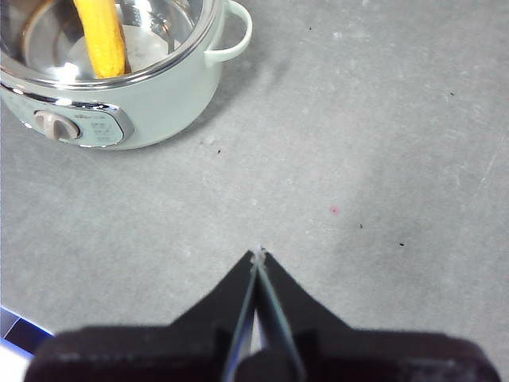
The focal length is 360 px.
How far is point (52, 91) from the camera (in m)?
0.305
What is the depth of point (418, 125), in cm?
49.5
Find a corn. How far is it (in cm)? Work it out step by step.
Location: (102, 40)
Edge pixels: (85, 40), (122, 32)
Apparent size = sqrt((122 - 85)^2 + (40 - 32)^2) = 38 px
True size ≈ 3.7 cm
Depth = focal length * true size / apparent size = 360 * 3.7 / 38 = 35.1 cm
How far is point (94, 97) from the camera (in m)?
0.312
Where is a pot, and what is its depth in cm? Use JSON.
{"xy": [152, 104], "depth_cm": 34.6}
